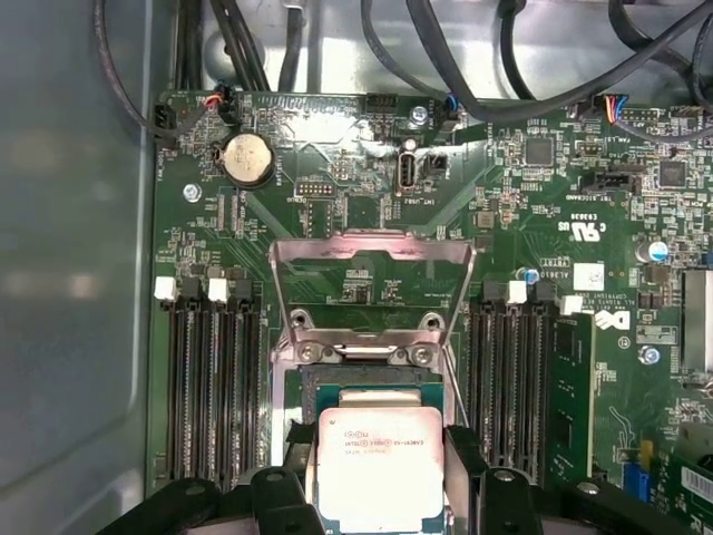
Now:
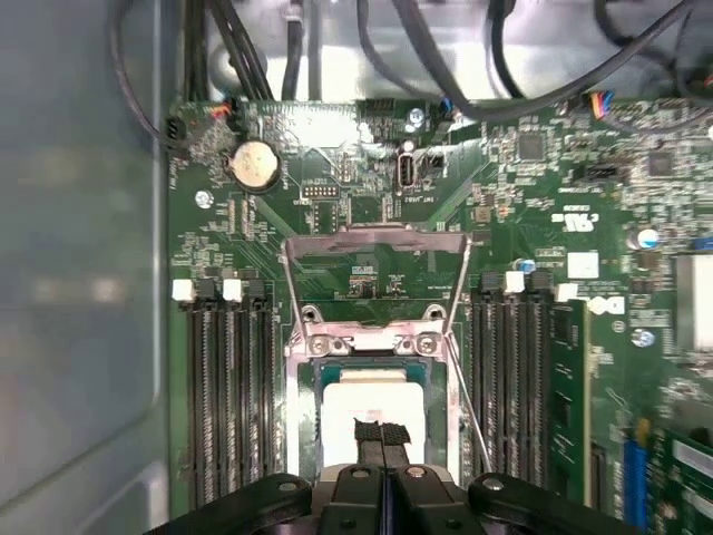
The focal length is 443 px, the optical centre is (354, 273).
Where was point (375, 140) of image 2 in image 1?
[376, 138]
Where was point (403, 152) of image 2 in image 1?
[405, 150]
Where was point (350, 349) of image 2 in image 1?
[341, 357]
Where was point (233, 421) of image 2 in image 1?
[214, 429]
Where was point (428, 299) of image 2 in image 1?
[425, 306]
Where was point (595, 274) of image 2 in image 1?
[601, 287]
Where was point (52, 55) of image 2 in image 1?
[24, 25]
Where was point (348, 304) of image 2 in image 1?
[340, 310]
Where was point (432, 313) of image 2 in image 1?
[429, 322]
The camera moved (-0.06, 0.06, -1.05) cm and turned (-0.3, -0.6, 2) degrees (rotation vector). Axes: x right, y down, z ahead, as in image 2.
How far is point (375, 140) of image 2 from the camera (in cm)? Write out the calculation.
Same point in image 1: (376, 138)
Lens distortion: small
Without the rotation = (376, 138) rotated by (0.3, 0.6, -2) degrees = (376, 135)
Disparity in y = 135 - 140 = -5 px, too small to triangulate
Estimated depth ≈ 19.8 cm
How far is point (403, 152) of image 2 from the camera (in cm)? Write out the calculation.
Same point in image 1: (405, 150)
Lens distortion: small
Without the rotation = (405, 150) rotated by (0.3, 0.6, -2) degrees = (405, 146)
Disparity in y = 146 - 152 = -6 px, too small to triangulate
Estimated depth ≈ 18.6 cm
